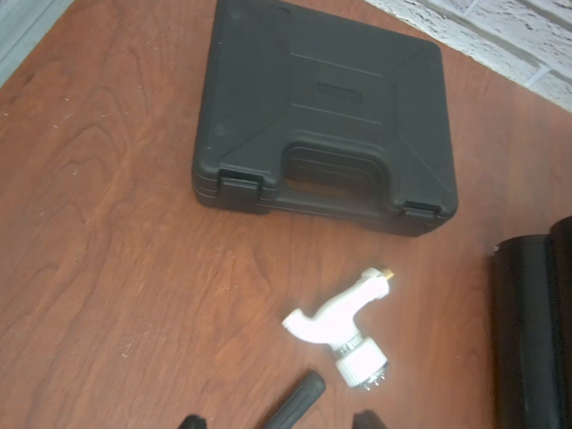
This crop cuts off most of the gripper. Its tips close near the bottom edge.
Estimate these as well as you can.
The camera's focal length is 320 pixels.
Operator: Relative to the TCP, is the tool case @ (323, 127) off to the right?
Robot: yes
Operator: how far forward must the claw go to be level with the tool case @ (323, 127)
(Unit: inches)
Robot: Something like 9 in.
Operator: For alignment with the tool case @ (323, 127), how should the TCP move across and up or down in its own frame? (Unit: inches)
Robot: Move 1 in to the right and 2 in up.
